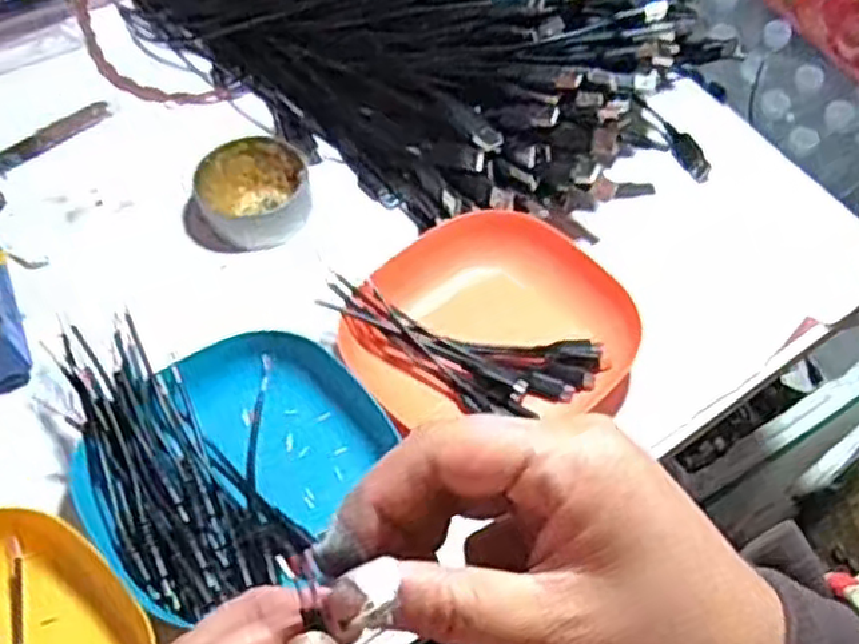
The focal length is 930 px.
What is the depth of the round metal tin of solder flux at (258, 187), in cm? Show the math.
Edge pixels: (192, 194), (311, 194)
Actual size ≈ 7.0 cm
Size in the image = 311 - 192 = 119 px
Depth = focal length × actual size / size in the image = 930 × 7.0 / 119 = 54.7 cm
